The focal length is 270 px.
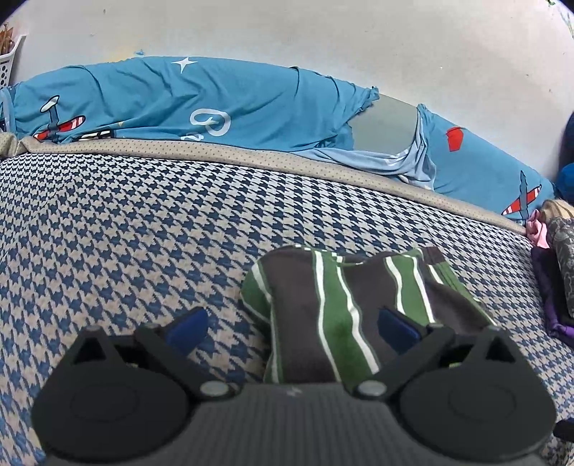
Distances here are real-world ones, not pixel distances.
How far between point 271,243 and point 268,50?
0.40m

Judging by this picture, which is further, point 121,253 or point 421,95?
point 421,95

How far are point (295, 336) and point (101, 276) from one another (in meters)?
0.19

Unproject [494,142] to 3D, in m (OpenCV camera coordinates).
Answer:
(0.527, -0.276, 0.514)

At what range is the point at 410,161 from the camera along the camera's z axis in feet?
1.47

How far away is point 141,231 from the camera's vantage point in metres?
0.26

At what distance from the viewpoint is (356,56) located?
1.394ft

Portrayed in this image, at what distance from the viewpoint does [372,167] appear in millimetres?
439

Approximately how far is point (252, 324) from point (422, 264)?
0.555 feet

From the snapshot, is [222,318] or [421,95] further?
[421,95]

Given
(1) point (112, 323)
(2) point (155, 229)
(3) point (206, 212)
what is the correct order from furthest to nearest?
(3) point (206, 212)
(2) point (155, 229)
(1) point (112, 323)

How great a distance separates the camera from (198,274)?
23.5cm

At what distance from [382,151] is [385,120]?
0.200ft

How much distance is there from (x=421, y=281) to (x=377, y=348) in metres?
0.09

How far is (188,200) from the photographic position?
1.024 ft

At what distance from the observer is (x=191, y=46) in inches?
15.66

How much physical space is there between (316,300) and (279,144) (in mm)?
328

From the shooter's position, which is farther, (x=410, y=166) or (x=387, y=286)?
(x=410, y=166)

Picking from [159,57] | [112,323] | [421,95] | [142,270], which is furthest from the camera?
[421,95]

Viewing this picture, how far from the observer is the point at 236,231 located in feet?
0.94

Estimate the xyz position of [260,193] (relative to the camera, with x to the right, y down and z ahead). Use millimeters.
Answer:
(-43, -73, 354)

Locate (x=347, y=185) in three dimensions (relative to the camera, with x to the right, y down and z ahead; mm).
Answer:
(90, -103, 431)

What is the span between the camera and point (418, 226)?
0.37 m
